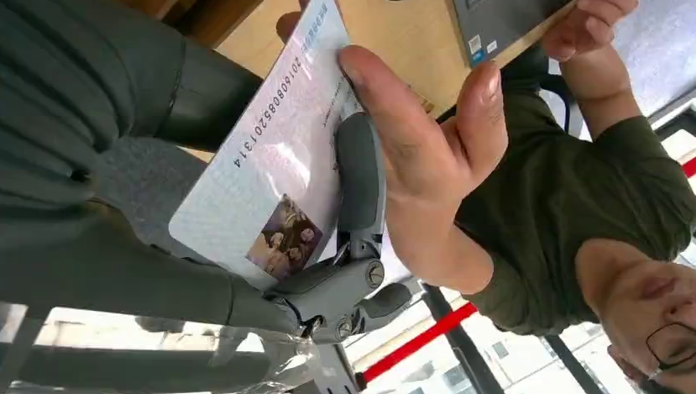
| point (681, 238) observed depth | 63.7 centimeters |
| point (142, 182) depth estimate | 140.1 centimeters |
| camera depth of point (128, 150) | 127.3 centimeters |
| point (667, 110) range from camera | 277.9 centimeters |
